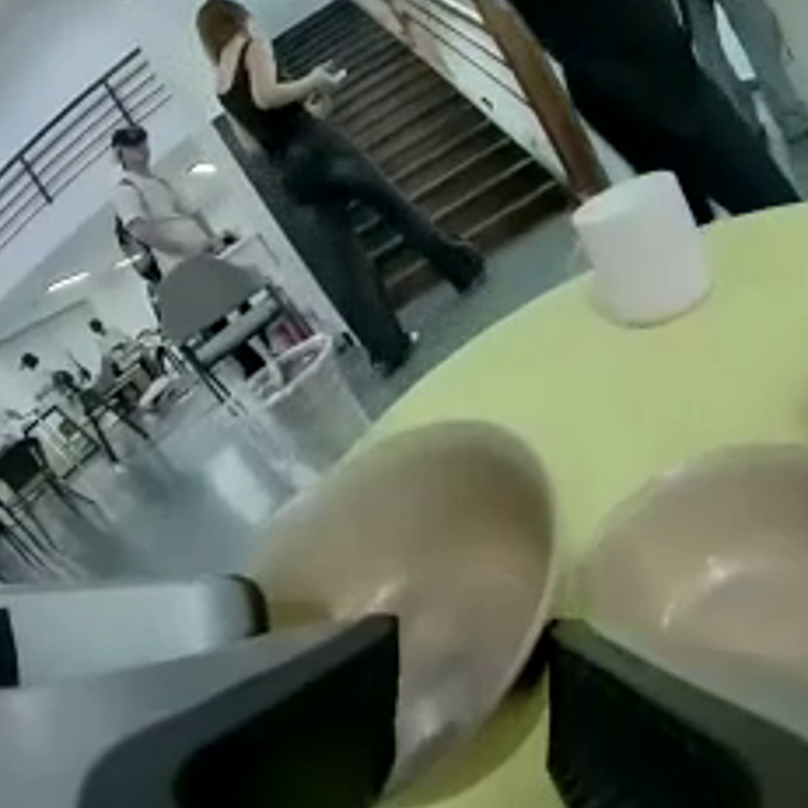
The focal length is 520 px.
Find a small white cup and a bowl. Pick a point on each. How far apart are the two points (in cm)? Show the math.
Small white cup: at (638, 250), depth ≈ 34.8 cm
Bowl: at (414, 571), depth ≈ 15.0 cm
Offset across the image ≈ 18.9 cm
Depth offset = 34.8 - 15.0 = 19.8 cm
Straight-line distance = √(offset across the image² + depth offset²) = √(18.9² + 19.8²) = 27.4 cm
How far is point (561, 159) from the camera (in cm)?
243.6
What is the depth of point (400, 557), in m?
0.150
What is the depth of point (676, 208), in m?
0.345
